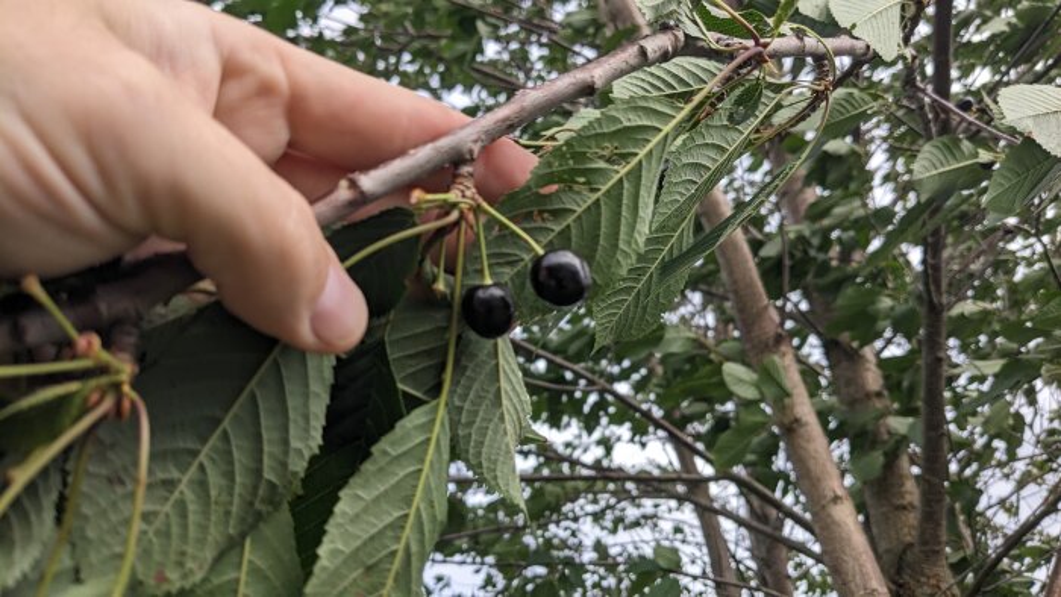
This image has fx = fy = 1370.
**Question:** What's the 3D distance the green leaf @ (203, 446) to point (275, 67)? (Unit: centimeters)
**Answer:** 14.0 cm

**Question:** How far into the scene is the green leaf @ (203, 446), counting from the camera? (Unit: centimeters)
**Answer:** 29.3 cm

**Question:** Point (275, 67) and the berry pair: which one is nearer to the camera?
**Answer:** the berry pair

**Question:** What's the camera depth reading for point (173, 53)? (Unit: centimeters)
**Answer:** 36.0 cm

**Question:** Looking at this photo, what's the depth of point (466, 375)? (Unit: centimeters)
**Answer:** 32.6 cm

**Question:** Using depth, how far is the berry pair @ (544, 282) from point (200, 450)? (Unit: centimeters)
**Answer:** 8.6 cm

**Question:** How far does the camera sit from point (200, 450)? (Unit: centimeters)
**Answer:** 29.3 cm

